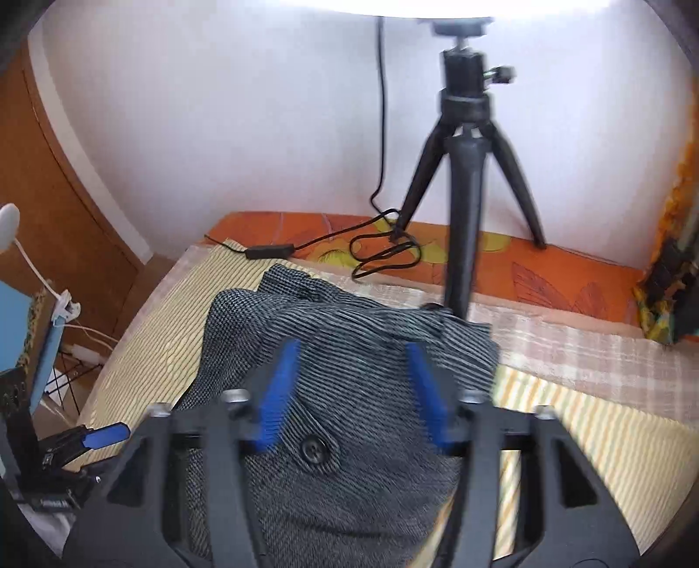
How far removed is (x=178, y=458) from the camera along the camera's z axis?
0.054 meters

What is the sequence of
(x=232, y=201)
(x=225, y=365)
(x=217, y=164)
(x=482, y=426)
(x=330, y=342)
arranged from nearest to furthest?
(x=482, y=426)
(x=330, y=342)
(x=225, y=365)
(x=217, y=164)
(x=232, y=201)

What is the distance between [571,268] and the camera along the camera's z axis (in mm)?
192

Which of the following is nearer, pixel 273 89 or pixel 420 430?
pixel 420 430

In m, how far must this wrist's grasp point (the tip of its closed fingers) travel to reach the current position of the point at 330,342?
0.014

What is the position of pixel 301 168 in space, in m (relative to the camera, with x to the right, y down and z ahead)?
(-0.058, -0.130, 0.301)

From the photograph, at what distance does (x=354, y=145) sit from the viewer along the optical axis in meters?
0.244

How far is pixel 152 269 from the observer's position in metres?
1.189

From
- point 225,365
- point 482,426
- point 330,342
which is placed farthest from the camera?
point 225,365

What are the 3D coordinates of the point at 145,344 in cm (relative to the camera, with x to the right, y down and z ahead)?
(-27.6, 9.0, 27.7)

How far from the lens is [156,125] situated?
33.9 cm

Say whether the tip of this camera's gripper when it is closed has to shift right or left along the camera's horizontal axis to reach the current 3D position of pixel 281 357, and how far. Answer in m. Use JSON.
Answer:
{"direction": "left", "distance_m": 0.028}

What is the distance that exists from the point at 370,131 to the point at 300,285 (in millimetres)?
154

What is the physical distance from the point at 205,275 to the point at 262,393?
0.312m

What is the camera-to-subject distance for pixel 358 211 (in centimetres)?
31.7

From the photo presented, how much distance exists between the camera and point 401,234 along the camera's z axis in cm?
25.7

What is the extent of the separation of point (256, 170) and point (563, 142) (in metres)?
0.357

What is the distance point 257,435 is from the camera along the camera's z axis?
0.202 feet

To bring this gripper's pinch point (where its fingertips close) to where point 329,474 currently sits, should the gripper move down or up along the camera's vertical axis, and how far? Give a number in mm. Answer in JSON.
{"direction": "down", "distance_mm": 70}

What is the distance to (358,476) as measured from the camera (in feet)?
0.373

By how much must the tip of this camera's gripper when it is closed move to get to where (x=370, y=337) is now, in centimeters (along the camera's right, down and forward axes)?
(0.8, -0.7, 0.1)

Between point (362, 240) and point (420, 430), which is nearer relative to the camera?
point (420, 430)

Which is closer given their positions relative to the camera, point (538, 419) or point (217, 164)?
point (538, 419)

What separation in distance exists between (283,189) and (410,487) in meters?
0.353

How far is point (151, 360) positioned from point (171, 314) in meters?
0.071

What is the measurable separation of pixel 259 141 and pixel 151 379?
0.315 m

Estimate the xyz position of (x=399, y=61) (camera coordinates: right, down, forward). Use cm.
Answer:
(3.8, -16.7, 15.7)
